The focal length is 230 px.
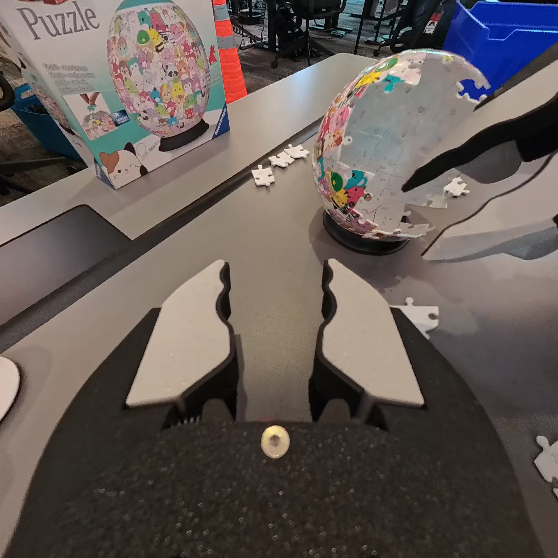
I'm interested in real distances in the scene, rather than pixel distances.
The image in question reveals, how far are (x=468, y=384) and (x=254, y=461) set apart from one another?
0.18 meters

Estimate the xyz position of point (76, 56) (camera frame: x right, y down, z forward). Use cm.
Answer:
(-17.1, -18.7, 19.7)

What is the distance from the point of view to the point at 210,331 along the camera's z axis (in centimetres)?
8.0

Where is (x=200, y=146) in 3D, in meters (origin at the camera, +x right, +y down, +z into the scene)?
(-0.112, -0.190, 0.334)

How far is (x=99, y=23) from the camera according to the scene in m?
0.20

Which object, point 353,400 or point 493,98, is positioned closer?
point 353,400

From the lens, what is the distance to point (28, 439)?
0.466 ft

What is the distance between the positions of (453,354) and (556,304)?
111 mm

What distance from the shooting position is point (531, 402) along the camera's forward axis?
15.5 centimetres

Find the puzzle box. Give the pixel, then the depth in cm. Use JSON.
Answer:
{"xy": [121, 90], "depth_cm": 23.3}

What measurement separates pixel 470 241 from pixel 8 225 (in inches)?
15.81

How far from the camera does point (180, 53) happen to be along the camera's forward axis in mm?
256

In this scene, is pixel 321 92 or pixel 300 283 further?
pixel 321 92

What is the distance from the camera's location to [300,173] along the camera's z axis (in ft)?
0.98

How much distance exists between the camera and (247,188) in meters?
0.28

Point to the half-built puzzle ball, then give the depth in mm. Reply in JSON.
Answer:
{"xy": [377, 136], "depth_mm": 149}

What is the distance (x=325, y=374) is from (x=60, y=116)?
1.053 feet

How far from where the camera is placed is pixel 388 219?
0.17 meters

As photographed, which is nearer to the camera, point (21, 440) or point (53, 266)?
point (21, 440)
